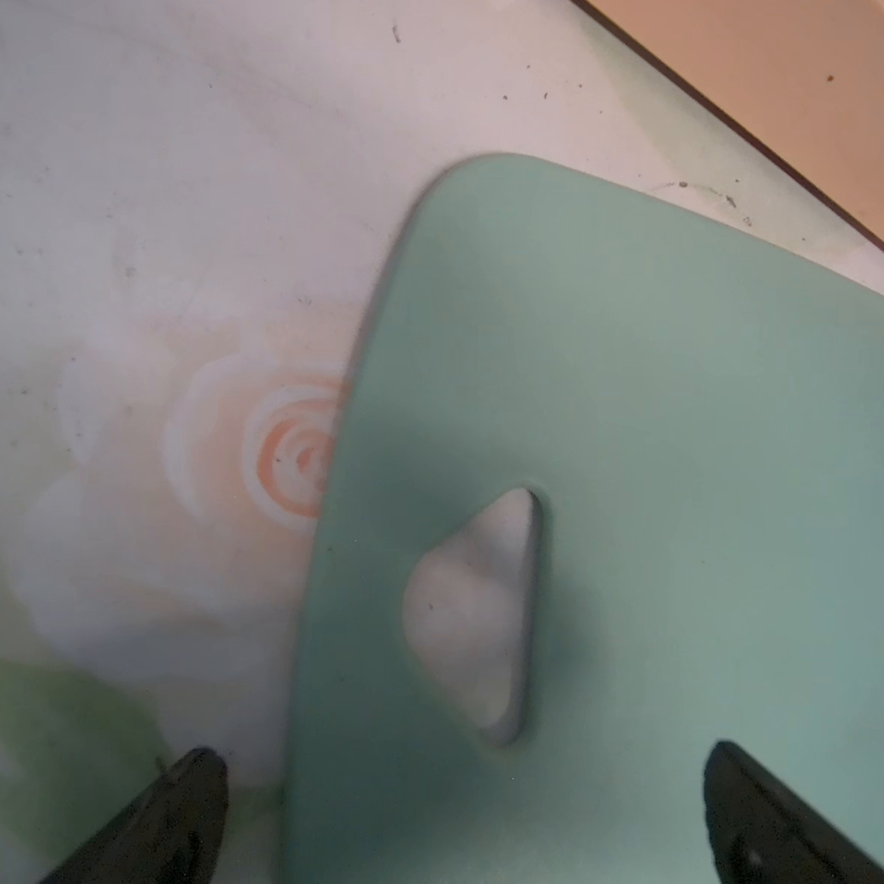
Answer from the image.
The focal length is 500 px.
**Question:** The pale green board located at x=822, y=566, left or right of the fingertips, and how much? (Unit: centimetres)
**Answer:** That's 11.6 centimeters to the right.

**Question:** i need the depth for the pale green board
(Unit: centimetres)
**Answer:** About 16.1 centimeters.

